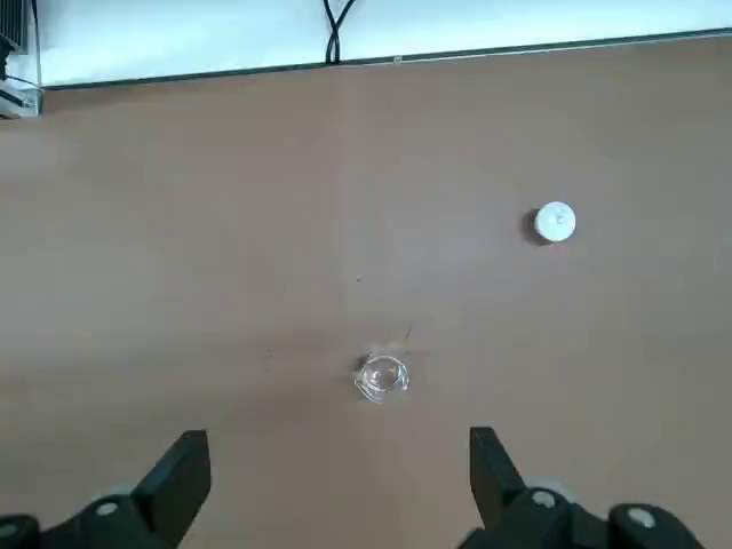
Measured from the camera, the spot at pixel (436, 148) is sixty-one centimetres away.
Measured from the camera, the spot at pixel (263, 167) is sixty-two centimetres away.
Measured from the camera, the spot at pixel (453, 111) is sixty-one centimetres away.
